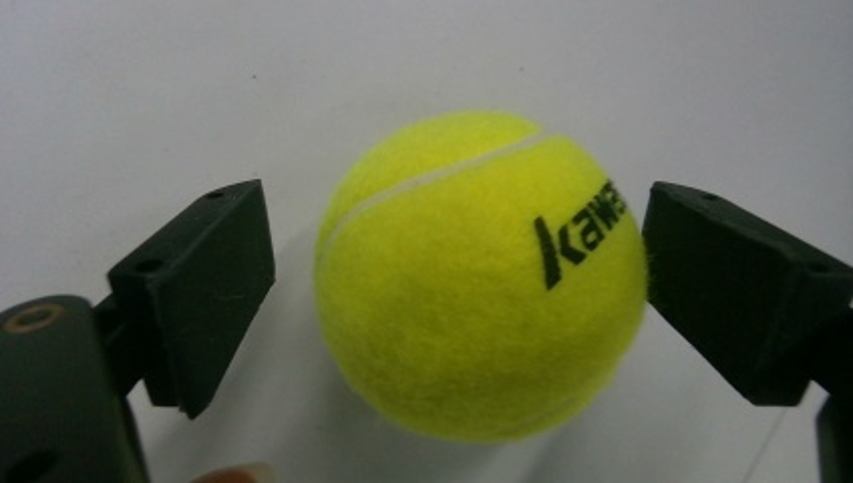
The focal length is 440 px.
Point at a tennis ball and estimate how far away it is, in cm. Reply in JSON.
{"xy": [481, 256], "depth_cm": 6.2}
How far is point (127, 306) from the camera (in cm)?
6.3
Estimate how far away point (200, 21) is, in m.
0.131
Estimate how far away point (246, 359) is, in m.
0.110
